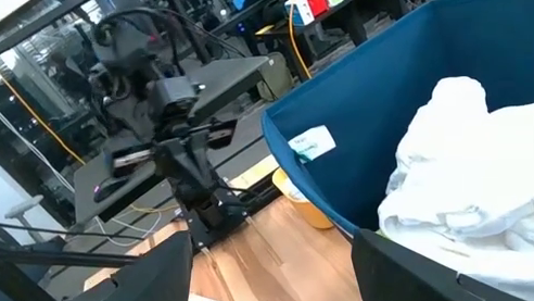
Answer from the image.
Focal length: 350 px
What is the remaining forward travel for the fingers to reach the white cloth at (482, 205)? Approx. 15.1 centimetres
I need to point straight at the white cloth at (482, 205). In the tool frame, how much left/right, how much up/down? Right by 17.2 centimetres, then down by 5.5 centimetres
